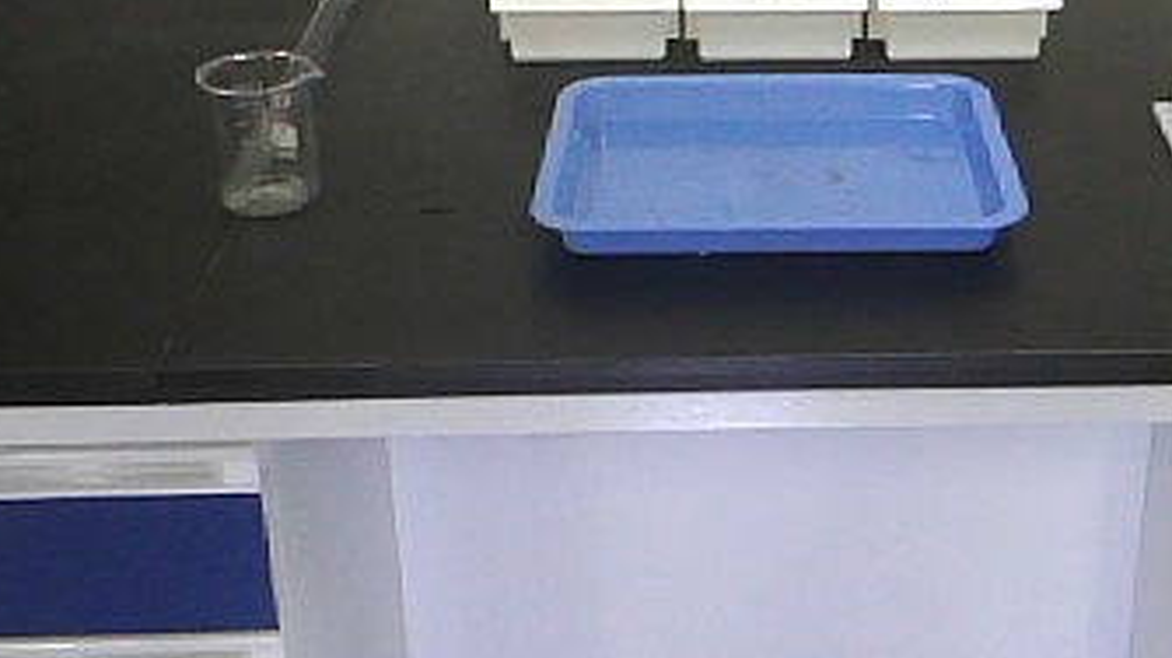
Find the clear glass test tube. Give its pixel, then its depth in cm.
(288, 134), 121.0 cm
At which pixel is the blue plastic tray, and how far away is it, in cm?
(627, 162), 128.3 cm
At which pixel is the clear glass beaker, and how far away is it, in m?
(271, 159), 1.216 m
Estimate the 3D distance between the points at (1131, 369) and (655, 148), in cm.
42.2
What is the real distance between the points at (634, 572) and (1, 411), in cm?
62.7
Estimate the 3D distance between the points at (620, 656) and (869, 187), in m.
0.586
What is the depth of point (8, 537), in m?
1.098
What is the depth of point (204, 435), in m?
1.069
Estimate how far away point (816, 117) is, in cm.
133.9
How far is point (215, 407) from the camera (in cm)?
105.0
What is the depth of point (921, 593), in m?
1.559
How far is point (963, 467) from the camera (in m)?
1.497
